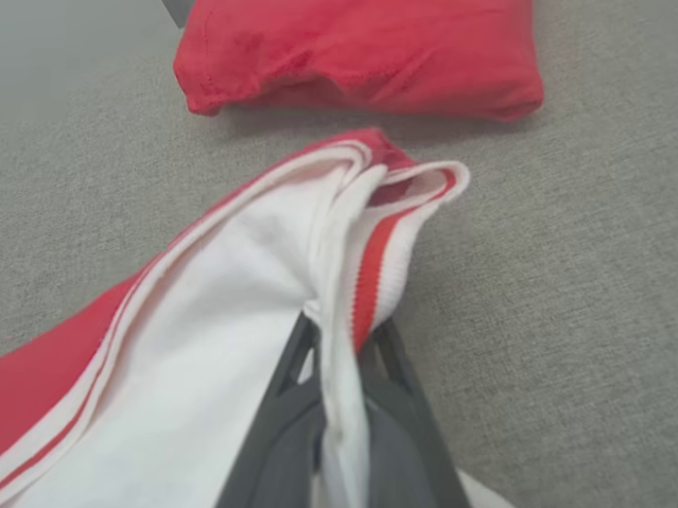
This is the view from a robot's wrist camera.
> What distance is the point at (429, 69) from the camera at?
approx. 17.8 centimetres
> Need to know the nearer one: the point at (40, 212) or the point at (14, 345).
the point at (14, 345)
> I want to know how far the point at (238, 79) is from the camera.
approx. 21.2 centimetres
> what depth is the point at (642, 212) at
approx. 16.5 centimetres
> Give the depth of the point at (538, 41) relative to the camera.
approx. 22.6 centimetres
